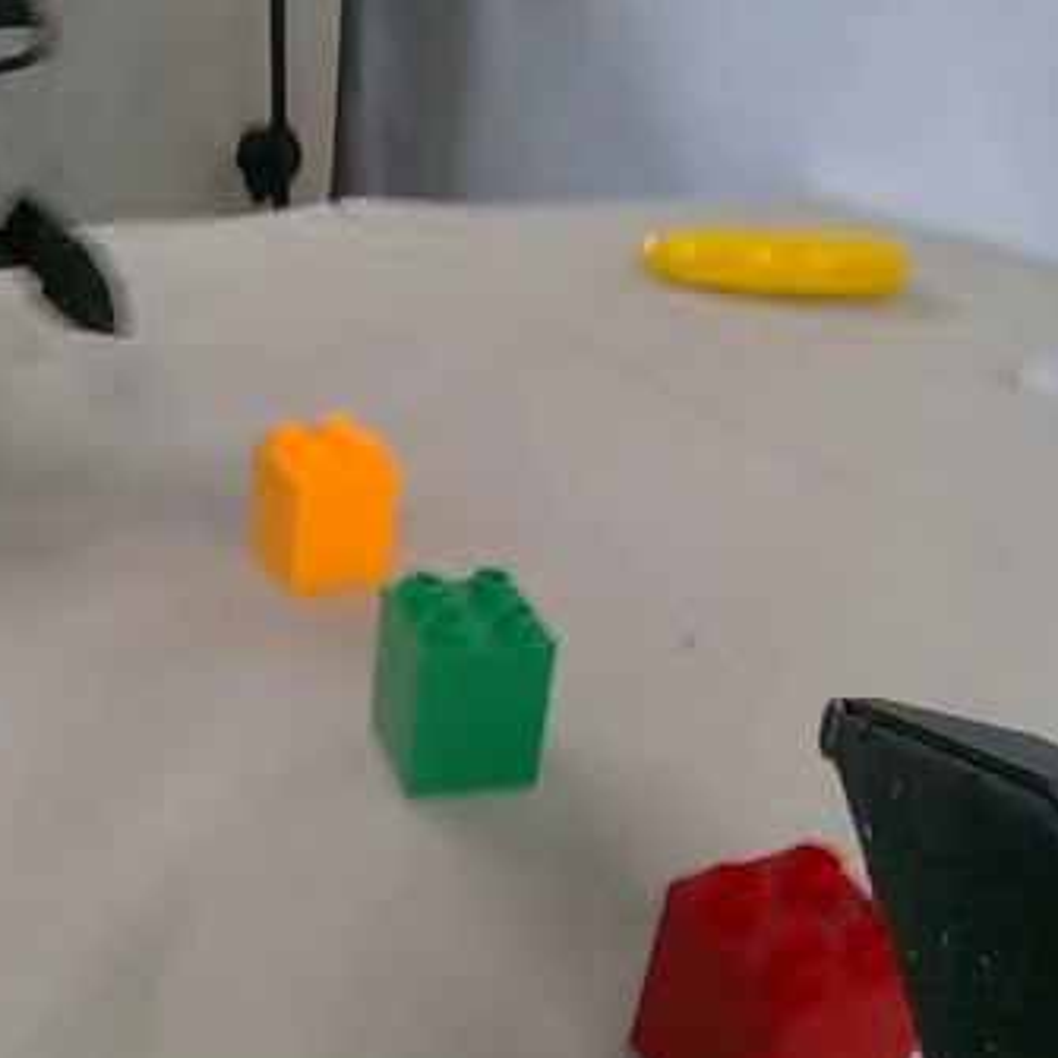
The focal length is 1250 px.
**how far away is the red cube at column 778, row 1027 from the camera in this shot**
The camera is 18.0 centimetres from the red cube at column 778, row 1027.

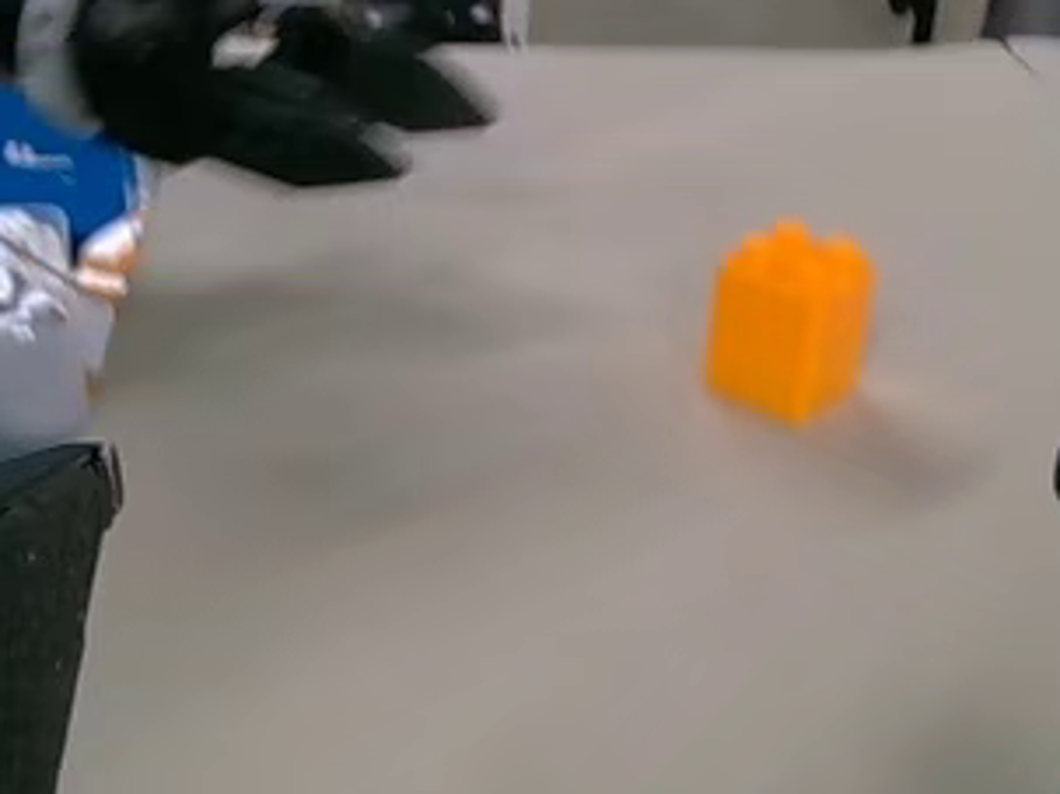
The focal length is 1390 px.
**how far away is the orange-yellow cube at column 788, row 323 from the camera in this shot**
The camera is 34.9 centimetres from the orange-yellow cube at column 788, row 323.

